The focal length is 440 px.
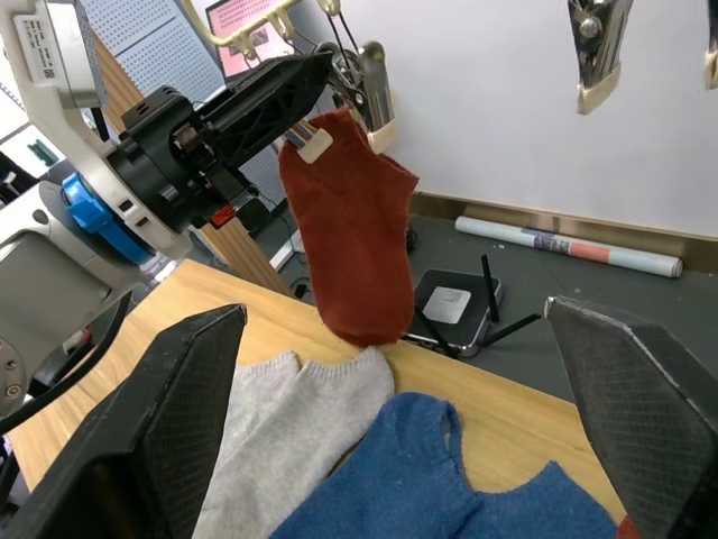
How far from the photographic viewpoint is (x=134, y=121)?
18.7 centimetres

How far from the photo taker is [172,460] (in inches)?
2.57

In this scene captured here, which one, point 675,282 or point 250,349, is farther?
point 675,282

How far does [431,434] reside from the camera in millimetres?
300

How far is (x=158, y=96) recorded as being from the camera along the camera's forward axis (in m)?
0.194

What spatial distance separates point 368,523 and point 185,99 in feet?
0.856

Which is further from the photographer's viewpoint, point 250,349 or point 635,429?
point 250,349

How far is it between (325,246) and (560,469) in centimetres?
20.6

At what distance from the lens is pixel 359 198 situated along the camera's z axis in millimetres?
296

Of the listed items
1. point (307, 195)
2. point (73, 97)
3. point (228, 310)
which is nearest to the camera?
point (228, 310)

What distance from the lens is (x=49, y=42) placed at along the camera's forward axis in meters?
0.156

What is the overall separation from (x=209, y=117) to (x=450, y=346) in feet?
3.081

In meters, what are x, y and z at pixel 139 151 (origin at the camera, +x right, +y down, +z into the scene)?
(-0.094, -0.050, 0.185)

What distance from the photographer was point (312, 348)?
1.341 feet

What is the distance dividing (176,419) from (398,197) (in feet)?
0.822

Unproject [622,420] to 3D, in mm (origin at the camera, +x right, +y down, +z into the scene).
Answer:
(45, 26, 75)

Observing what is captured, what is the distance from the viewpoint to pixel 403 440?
305 millimetres

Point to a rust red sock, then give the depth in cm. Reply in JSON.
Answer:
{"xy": [356, 241], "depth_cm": 32.1}
